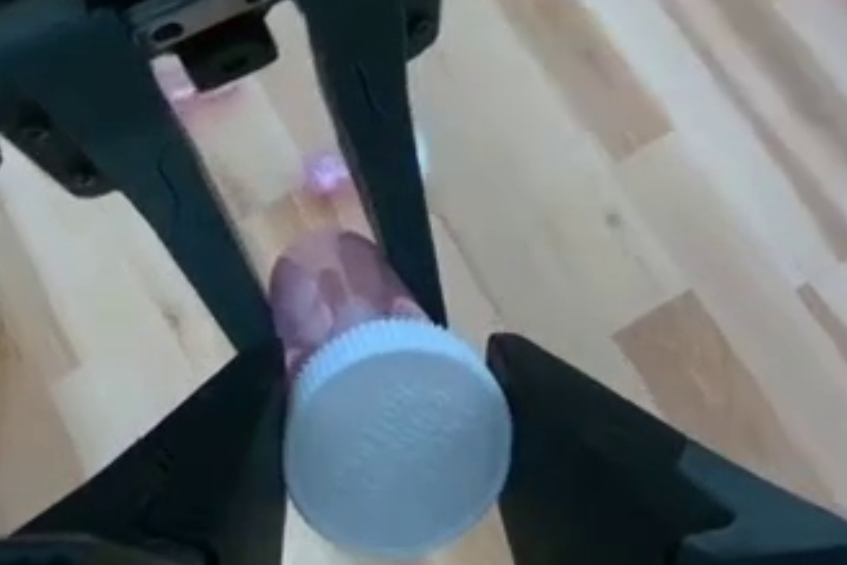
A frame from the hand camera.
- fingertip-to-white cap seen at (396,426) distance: 20 millimetres
